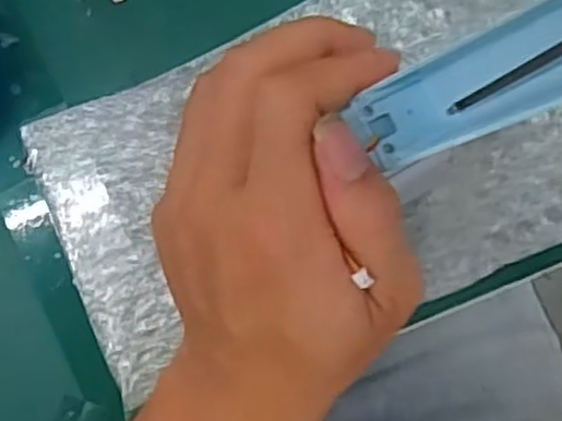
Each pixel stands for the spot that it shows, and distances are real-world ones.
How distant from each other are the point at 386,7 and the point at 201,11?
0.07 meters

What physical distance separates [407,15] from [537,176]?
0.254ft

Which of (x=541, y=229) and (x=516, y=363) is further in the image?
(x=516, y=363)

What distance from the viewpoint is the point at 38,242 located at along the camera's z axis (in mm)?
306

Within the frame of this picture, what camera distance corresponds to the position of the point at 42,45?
0.994 feet

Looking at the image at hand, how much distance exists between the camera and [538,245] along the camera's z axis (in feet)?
1.05

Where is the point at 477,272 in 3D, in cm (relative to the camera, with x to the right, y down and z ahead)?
(6.8, 2.1, 31.4)

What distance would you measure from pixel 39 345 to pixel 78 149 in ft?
0.27

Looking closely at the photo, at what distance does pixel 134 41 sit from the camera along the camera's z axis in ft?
1.00

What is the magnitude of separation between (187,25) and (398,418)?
0.872ft

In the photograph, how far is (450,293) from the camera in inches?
12.17

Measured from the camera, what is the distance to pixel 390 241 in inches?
9.34

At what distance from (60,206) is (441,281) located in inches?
5.83

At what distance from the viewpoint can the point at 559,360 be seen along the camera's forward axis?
512mm

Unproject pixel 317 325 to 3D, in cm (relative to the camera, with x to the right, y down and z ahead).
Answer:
(0.8, 3.3, 23.4)

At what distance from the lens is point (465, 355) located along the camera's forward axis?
1.537ft

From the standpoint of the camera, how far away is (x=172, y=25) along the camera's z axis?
1.003 ft

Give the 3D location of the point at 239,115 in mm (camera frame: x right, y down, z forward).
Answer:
(-14, -29, 231)

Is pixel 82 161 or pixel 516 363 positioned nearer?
pixel 82 161

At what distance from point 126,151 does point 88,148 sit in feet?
0.05
